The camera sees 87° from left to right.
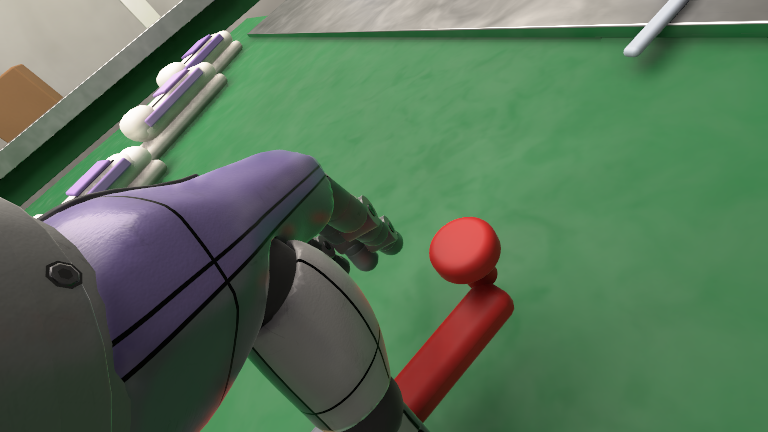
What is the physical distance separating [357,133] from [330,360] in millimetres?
395

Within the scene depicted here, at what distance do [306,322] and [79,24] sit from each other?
248.9 cm

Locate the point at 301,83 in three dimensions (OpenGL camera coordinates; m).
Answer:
(-0.139, 0.223, -0.680)

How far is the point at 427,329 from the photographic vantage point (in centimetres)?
25.1

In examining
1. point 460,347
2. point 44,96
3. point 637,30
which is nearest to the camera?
point 460,347

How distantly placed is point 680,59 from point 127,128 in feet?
2.965

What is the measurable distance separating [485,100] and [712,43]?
0.537 feet

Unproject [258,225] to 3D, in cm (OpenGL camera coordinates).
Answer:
(-2.6, -0.2, -8.5)

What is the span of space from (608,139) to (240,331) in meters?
0.277

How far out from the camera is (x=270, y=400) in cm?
28.0

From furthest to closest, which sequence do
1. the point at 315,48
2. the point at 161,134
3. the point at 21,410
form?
the point at 161,134
the point at 315,48
the point at 21,410

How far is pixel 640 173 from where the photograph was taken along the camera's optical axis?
24.3cm

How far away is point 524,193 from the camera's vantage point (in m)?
0.280

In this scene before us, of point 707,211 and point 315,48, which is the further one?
point 315,48

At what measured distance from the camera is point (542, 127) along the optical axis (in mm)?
312

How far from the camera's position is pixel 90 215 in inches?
2.55

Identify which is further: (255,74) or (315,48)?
(255,74)

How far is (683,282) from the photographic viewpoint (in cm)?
19.4

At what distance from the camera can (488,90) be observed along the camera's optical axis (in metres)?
0.382

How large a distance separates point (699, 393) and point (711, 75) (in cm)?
20.7

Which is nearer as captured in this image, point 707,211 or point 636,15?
point 707,211

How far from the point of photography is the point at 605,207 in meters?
0.241

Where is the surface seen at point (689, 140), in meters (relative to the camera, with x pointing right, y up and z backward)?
(0.182, 0.045, -0.241)
